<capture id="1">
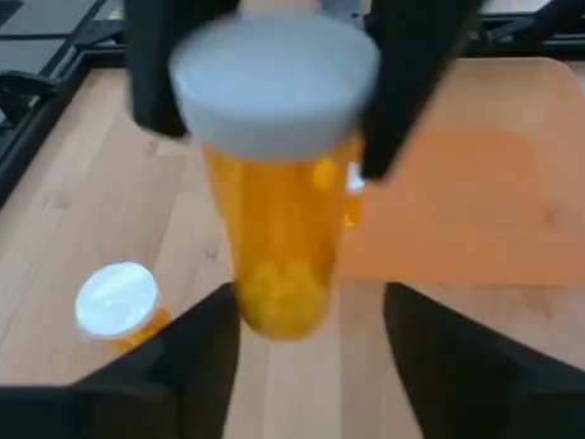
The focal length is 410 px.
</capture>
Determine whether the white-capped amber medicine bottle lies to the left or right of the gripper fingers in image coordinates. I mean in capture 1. left
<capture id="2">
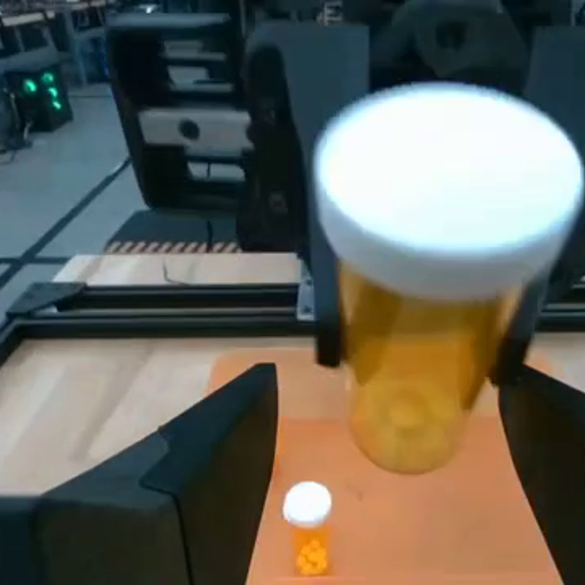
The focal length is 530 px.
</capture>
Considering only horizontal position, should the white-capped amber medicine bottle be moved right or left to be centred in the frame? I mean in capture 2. left
